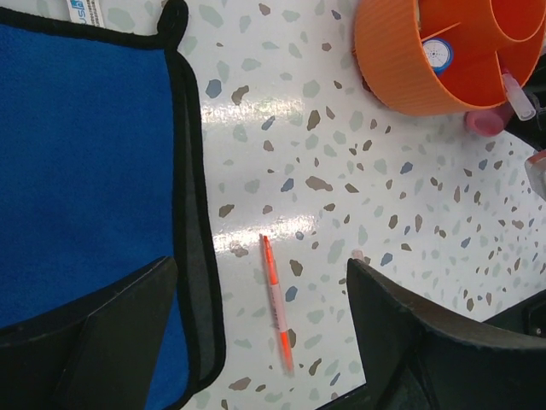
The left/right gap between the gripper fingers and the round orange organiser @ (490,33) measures 6 inches to the right.
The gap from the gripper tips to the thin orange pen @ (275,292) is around 6 inches.
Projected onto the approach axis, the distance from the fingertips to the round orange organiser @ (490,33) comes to 7 inches.
